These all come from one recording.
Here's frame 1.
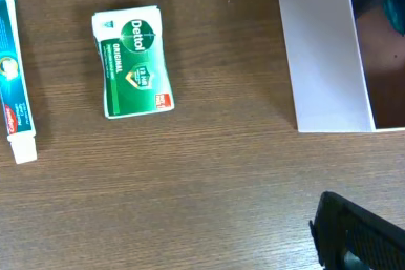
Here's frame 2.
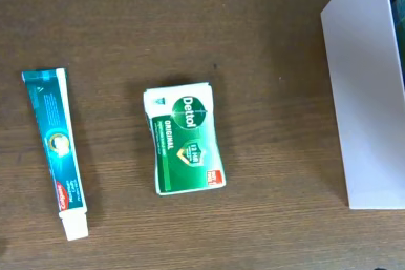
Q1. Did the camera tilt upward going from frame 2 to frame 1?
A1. no

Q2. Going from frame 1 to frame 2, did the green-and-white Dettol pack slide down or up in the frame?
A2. down

